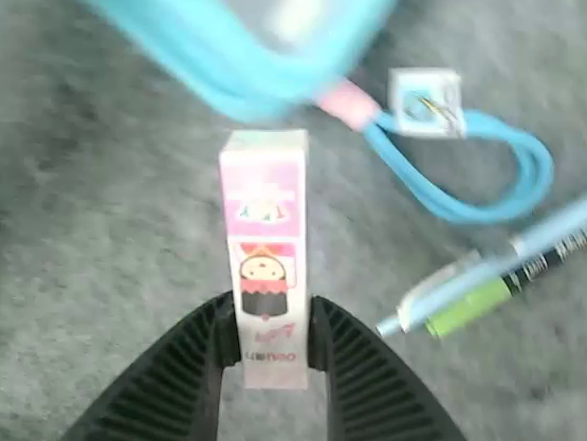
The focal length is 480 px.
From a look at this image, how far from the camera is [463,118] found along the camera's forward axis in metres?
0.21

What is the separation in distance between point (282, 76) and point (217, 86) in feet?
0.09

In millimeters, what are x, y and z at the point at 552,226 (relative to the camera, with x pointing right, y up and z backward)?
(120, -3, -220)

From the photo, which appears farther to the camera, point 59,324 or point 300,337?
point 59,324

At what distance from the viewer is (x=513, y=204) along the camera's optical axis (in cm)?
21.6

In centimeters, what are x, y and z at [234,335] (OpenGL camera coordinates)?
(-1.5, -2.9, -12.1)

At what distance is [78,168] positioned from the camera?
0.681 feet

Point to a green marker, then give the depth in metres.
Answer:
(475, 304), 0.224 metres

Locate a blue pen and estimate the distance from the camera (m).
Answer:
[558,239], 0.220 m

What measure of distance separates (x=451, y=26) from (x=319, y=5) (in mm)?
57

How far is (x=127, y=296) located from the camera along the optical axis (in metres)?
0.22

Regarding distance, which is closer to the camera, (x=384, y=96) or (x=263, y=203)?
(x=263, y=203)

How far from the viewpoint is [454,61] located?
208 mm

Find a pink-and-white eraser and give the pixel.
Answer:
(264, 223)

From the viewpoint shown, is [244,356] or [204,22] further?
[204,22]

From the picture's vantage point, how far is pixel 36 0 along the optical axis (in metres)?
0.20

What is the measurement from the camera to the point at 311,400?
0.23 m

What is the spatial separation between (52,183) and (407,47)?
163 millimetres

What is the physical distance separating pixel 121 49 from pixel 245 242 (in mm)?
131

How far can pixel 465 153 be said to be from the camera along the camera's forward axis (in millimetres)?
215
